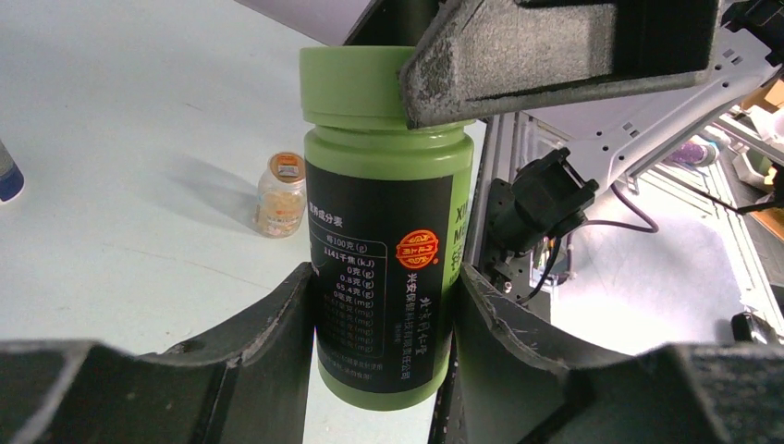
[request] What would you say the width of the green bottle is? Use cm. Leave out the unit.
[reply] 4.8
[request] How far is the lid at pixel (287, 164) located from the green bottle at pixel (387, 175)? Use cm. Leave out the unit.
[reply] 29.2
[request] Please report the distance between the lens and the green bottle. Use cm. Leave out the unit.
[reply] 10.3
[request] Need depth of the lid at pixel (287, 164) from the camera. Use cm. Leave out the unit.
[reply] 37.4
